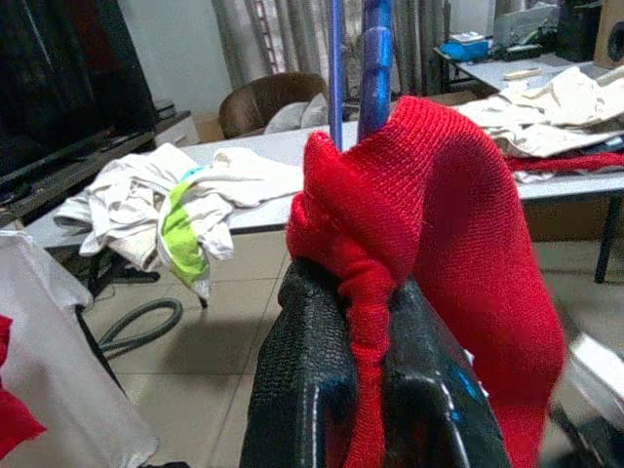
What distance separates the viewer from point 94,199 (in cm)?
85.3

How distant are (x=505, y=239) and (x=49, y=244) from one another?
98.9cm

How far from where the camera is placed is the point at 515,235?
10.6 cm

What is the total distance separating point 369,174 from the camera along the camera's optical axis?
0.066m

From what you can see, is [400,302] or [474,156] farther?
[474,156]

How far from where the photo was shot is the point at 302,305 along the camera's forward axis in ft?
0.217

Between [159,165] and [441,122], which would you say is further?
[159,165]

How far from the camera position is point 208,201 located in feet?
2.688

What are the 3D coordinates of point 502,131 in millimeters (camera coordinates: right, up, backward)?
(363, 208, -772)

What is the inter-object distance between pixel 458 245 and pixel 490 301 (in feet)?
0.066

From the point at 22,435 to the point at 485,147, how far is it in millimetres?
936

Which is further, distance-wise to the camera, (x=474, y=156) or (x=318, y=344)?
(x=474, y=156)

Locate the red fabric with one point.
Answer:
[439, 214]

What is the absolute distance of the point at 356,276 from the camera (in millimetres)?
65

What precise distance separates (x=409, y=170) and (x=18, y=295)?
95.9 cm

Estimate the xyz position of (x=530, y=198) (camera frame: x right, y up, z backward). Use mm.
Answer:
(370, 67, -682)

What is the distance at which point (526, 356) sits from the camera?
4.31 inches

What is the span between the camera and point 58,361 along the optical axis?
872 mm
